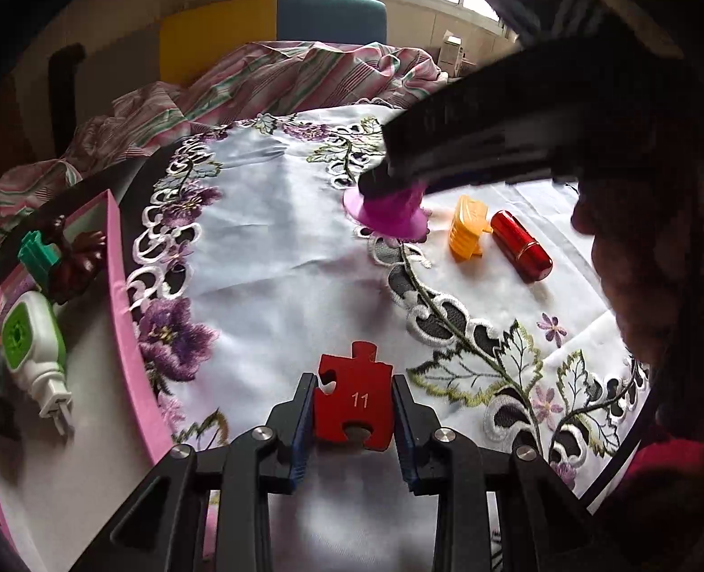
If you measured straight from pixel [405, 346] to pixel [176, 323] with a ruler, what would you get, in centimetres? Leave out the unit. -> 13.2
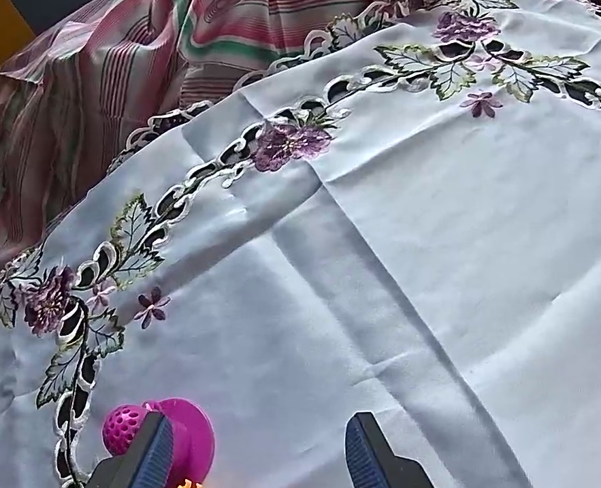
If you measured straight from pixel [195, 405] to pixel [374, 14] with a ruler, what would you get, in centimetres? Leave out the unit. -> 37.7
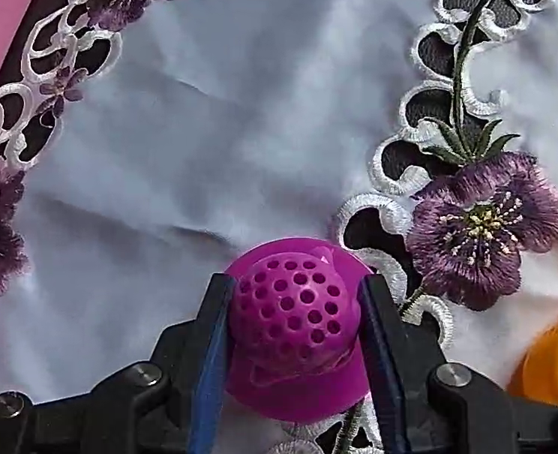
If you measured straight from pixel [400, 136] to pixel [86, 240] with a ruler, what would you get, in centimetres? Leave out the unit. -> 11.8
